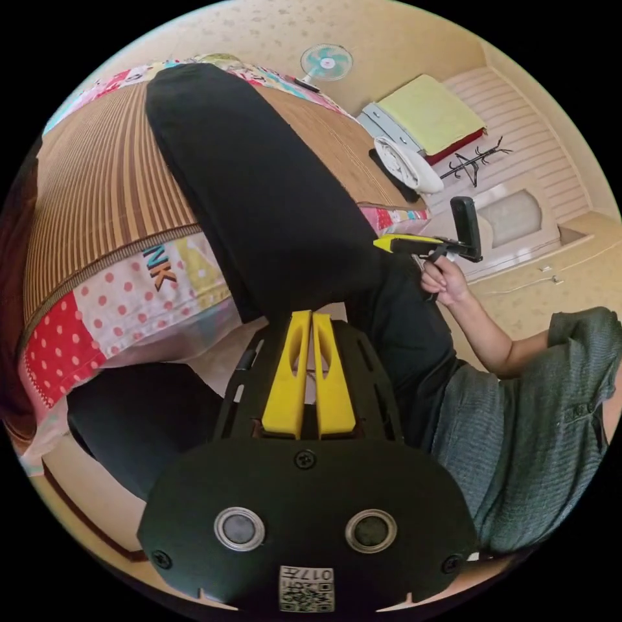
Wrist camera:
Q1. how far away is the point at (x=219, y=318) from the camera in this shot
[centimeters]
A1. 22.3 cm

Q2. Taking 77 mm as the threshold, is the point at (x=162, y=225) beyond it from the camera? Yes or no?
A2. yes

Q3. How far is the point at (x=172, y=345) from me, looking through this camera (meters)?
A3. 0.198 m

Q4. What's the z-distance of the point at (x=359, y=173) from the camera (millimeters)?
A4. 465 mm

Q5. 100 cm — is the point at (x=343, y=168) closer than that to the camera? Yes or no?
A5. yes

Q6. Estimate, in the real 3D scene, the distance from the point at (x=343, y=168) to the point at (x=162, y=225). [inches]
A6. 19.2 in

